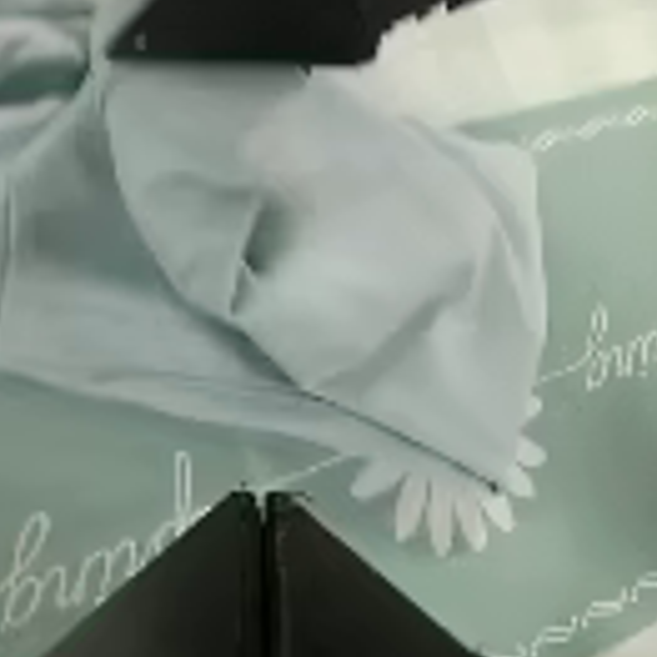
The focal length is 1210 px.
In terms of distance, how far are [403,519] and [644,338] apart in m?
0.18

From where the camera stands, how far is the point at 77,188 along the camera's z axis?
48.1 centimetres

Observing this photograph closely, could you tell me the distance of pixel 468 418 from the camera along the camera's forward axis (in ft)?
1.82

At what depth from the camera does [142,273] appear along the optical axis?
48.6 centimetres

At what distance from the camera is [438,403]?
0.55 meters

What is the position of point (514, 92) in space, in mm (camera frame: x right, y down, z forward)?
(94, -120, 622)

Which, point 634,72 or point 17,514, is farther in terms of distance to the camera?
point 634,72

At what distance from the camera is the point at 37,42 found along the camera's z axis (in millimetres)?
487

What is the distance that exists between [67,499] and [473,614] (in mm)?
193

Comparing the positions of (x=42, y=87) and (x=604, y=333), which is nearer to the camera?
(x=42, y=87)

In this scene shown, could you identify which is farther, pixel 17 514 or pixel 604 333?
pixel 604 333

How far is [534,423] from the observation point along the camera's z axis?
0.58 m

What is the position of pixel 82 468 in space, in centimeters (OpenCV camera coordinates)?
(-9.3, 5.3, 45.2)

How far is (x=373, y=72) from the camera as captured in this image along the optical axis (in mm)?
576

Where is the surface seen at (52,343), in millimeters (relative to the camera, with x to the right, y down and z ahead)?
(-106, 6, 459)

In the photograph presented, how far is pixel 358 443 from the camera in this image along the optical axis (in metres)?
0.52

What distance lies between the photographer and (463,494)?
544 mm

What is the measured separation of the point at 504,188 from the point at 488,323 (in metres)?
0.07

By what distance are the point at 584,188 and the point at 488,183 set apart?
0.211 feet

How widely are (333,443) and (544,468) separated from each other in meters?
0.12

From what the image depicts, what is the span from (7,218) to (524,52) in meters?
0.30
